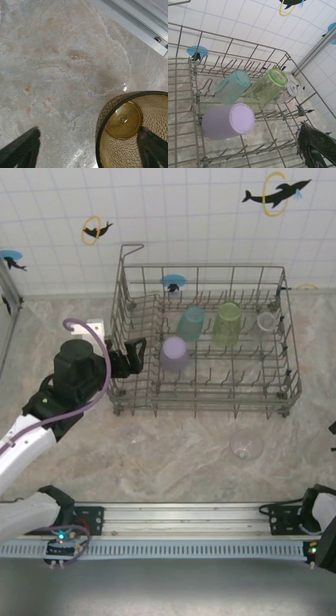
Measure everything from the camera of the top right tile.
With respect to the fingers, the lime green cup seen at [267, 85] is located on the right.
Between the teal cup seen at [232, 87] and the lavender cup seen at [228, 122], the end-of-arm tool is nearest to the lavender cup.
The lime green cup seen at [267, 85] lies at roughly 39 centimetres from the camera.
